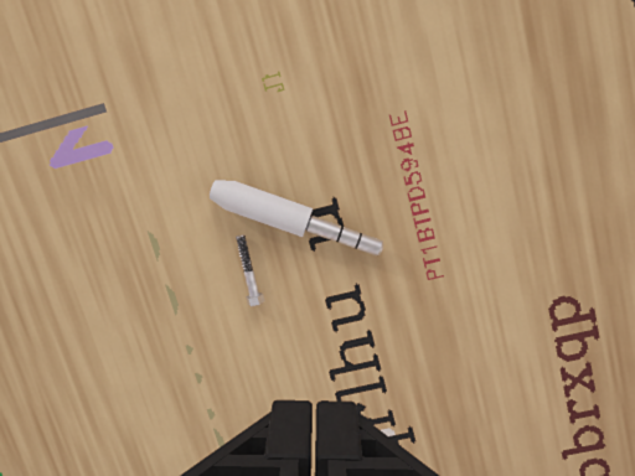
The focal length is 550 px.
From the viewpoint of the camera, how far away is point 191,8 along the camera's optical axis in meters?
0.201

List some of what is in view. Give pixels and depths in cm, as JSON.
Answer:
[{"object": "bolt", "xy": [248, 273], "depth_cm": 21.7}, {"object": "plug", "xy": [287, 215], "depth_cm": 20.4}]

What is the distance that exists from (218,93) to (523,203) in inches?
4.83

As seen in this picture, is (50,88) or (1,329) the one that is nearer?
(50,88)

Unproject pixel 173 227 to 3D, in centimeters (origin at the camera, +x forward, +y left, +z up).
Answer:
(22.0, 5.8, 0.4)

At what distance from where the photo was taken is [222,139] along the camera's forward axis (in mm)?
211

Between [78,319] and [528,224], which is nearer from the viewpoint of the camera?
[528,224]

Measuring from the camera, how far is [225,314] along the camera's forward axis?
0.226 m

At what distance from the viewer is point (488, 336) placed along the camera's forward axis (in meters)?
0.221

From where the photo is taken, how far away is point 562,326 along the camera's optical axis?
8.61 inches

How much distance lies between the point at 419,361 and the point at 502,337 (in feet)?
0.113

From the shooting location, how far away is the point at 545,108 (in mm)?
201

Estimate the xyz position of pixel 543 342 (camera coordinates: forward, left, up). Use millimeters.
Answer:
(221, -90, -42)

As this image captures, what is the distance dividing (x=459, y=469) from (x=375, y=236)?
0.108 m

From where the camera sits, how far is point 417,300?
22.0cm

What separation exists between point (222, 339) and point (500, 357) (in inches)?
4.47

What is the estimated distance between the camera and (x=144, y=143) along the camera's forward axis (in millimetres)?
213
